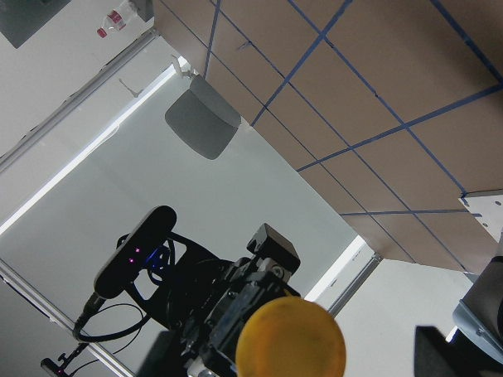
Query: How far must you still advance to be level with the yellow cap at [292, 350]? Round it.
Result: Approx. 0.02 metres.
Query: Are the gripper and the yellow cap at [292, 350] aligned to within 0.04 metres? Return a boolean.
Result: true
